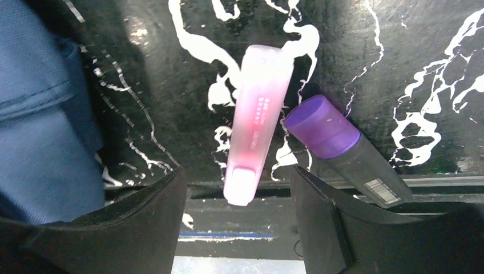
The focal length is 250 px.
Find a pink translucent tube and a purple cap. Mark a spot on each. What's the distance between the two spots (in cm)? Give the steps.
Pink translucent tube: at (255, 123), depth ≈ 13.3 cm
Purple cap: at (342, 149), depth ≈ 13.2 cm
Difference across the image ≈ 4.8 cm
Depth difference = 13.3 - 13.2 = 0.1 cm
Distance = sqrt(difference across the image^2 + depth difference^2) = sqrt(4.8^2 + 0.1^2) = 4.8 cm
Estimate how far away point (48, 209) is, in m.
0.123
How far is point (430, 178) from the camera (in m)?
0.164
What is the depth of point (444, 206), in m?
0.181
